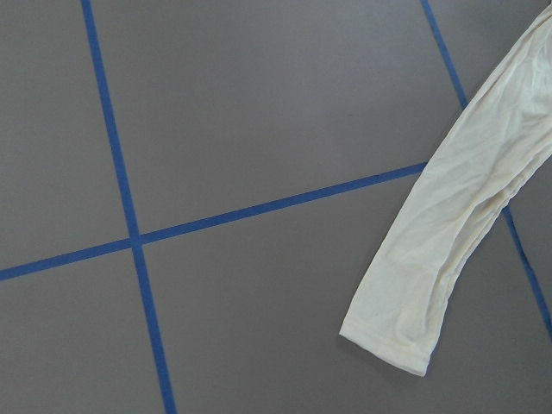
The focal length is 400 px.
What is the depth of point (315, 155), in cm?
44.2
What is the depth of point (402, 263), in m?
0.418
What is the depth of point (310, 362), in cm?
39.3
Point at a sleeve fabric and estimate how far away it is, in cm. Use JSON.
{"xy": [497, 144], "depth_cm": 46.6}
